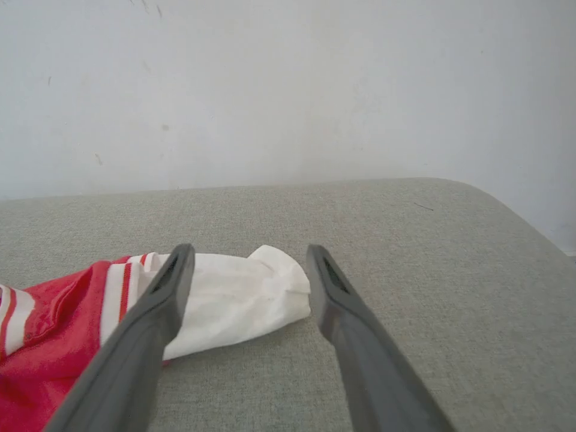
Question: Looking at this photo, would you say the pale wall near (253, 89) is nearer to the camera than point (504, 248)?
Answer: No.

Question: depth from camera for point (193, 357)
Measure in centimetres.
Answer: 17.7cm.

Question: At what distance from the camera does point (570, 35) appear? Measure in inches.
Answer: 16.8in.

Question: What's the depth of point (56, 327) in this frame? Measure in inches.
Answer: 5.8in.

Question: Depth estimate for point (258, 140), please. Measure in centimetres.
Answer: 46.7cm.

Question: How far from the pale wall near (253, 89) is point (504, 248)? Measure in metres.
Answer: 0.350m.

